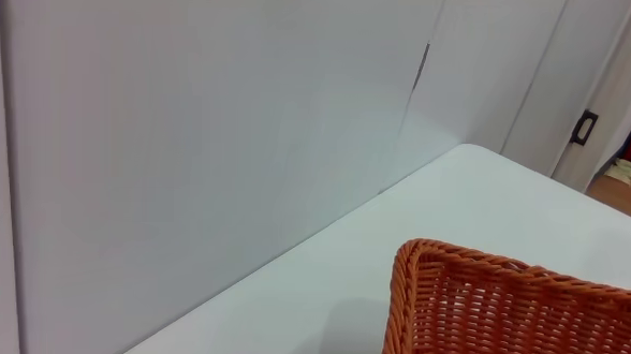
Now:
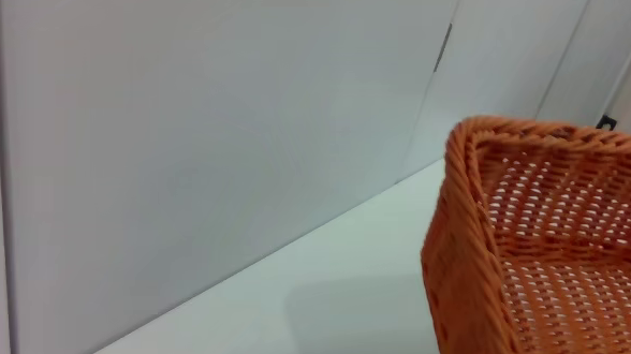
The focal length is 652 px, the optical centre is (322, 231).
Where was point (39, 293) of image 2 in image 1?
[47, 315]
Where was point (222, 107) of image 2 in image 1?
[214, 134]
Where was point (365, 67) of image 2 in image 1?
[348, 85]
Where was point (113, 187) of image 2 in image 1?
[114, 213]
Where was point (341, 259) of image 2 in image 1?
[331, 267]
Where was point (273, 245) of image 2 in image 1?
[265, 256]
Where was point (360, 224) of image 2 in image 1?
[348, 233]
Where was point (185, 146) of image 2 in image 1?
[180, 171]
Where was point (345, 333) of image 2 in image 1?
[336, 339]
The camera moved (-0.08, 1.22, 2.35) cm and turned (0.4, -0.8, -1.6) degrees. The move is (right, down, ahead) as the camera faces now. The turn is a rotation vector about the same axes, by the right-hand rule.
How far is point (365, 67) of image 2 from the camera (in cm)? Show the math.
In image 1: (348, 85)
Lens distortion: small
With the camera's turn undone = (348, 85) rotated by (-0.4, 0.8, 1.6) degrees = (361, 91)
Shift in y = 91 - 67 = 24 px
Pixels from centre = 91 - 231 = -140 px
Depth = (focal length * move down - pixels from centre * move ahead) / shift = (652 * 1.22 - (-140) * 2.35) / 24 = (795.44 - (-329)) / 24 = 1124.44 / 24 = 46.9 cm
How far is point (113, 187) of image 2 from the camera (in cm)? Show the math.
In image 1: (114, 213)
Lens distortion: small
With the camera's turn undone = (114, 213) rotated by (-0.4, 0.8, 1.6) degrees = (125, 212)
Shift in y = 212 - 187 = 25 px
Pixels from centre = 212 - 231 = -19 px
Depth = (focal length * move down - pixels from centre * move ahead) / shift = (652 * 1.22 - (-19) * 2.35) / 25 = (795.44 - (-44.65)) / 25 = 840.09 / 25 = 33.6 cm
